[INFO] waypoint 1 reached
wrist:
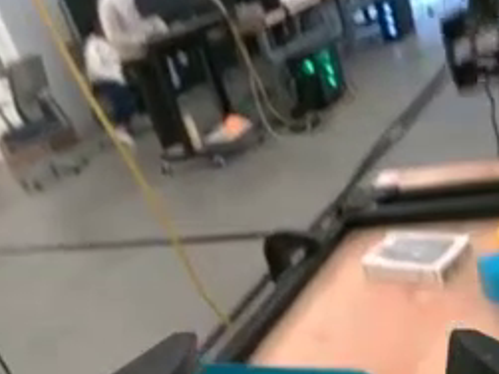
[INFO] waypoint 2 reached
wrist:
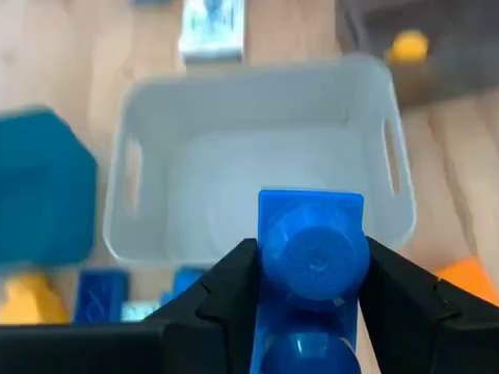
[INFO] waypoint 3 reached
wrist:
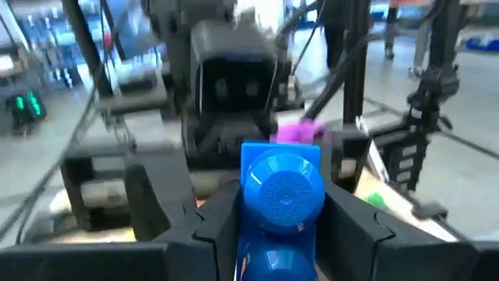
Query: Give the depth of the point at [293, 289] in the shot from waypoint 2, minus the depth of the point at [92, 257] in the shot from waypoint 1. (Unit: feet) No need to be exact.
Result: -12 ft
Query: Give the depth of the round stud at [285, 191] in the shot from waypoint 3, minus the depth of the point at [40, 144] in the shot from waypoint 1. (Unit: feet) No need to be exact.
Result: -18 ft
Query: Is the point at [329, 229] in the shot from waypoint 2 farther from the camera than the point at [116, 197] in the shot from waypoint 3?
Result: no
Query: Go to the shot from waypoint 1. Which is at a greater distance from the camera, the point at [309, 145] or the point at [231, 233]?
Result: the point at [309, 145]
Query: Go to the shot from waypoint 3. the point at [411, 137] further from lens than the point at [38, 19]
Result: no
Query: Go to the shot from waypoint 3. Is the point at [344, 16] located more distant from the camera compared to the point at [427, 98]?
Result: no
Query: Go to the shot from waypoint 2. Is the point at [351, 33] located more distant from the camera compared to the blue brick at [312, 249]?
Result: yes
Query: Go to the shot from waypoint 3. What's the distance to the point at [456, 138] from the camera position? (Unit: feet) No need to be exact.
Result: 7 ft
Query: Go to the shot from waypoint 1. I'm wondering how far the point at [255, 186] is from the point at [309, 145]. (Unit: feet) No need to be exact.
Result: 2 ft
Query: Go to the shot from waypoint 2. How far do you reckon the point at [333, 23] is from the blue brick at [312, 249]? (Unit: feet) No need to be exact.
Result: 1 ft
